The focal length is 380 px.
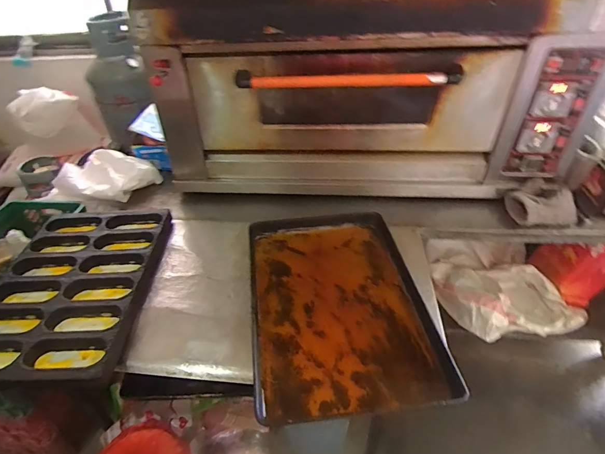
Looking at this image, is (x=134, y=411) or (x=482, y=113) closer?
(x=482, y=113)

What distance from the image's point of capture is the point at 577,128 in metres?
1.165

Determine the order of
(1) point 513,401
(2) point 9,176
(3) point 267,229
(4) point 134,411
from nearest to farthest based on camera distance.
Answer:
1. (3) point 267,229
2. (4) point 134,411
3. (1) point 513,401
4. (2) point 9,176

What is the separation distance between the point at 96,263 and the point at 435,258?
4.354 feet

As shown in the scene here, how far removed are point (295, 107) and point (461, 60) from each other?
0.485 meters

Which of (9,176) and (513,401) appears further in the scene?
(9,176)

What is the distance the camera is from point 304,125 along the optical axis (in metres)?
1.286

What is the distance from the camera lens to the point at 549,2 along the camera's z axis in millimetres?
960

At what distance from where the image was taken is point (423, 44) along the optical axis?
103.1 centimetres

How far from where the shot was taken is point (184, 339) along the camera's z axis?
903mm

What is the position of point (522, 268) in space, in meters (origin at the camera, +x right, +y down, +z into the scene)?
(0.901, 0.171, 1.601)

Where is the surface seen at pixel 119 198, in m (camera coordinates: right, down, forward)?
(-0.690, -0.105, 1.387)

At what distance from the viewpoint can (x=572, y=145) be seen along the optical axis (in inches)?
47.19

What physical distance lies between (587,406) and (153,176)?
6.223 feet

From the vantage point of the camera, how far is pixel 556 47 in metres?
1.028

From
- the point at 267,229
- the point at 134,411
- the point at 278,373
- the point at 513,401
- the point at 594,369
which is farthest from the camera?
the point at 594,369

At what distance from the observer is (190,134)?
128.0cm

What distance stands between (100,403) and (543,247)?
6.119ft

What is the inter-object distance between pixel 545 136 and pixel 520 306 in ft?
2.533

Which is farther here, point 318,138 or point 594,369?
point 594,369

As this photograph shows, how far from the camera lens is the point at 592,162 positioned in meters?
1.264

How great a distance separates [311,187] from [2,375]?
3.481 ft

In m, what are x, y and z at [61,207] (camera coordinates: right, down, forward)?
(-0.867, -0.071, 1.313)
